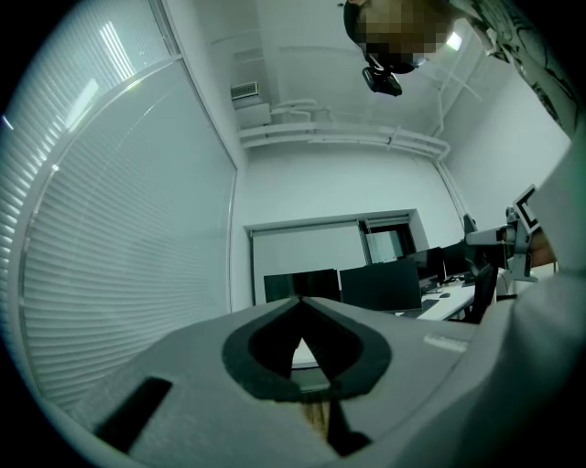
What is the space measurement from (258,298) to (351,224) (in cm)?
134.0

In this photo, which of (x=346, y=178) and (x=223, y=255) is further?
(x=346, y=178)

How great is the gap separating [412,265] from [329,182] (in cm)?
127.3

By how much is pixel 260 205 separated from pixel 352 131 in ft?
5.067

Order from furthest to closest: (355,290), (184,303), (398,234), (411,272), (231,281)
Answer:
(398,234) → (231,281) → (355,290) → (411,272) → (184,303)

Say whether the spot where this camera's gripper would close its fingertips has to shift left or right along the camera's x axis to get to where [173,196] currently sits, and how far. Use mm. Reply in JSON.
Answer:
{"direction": "left", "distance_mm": 646}

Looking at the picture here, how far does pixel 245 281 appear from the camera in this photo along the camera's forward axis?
134.8 cm

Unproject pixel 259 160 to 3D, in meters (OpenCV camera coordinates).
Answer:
(-0.503, -1.016, 1.792)

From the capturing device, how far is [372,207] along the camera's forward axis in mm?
1468

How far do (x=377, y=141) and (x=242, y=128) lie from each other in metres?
1.829

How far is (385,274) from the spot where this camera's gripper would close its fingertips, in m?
0.905

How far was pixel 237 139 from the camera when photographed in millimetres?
1398

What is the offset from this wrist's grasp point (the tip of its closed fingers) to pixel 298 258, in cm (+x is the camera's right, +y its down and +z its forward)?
(3.3, 23.1, 136.9)

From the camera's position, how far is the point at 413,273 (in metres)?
0.644

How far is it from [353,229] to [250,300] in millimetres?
1415

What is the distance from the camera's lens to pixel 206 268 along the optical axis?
0.814m

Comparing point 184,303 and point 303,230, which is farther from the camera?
point 303,230

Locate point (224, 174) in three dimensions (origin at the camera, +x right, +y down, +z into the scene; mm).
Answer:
(-658, -545, 1157)

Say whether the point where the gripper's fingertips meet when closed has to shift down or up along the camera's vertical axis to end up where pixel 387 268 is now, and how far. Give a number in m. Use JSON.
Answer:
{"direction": "down", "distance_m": 0.179}

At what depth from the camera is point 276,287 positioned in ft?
3.552

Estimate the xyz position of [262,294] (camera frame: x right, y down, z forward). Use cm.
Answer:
(-34.8, 66.7, 136.9)

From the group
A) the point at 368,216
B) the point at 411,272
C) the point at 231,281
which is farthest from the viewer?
the point at 368,216

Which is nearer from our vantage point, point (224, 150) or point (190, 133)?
point (190, 133)

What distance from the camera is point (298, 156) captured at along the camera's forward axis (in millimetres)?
1777

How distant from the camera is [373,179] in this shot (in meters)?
1.603

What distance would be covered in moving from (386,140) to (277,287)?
230.5 cm

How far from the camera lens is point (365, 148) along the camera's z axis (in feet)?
5.972
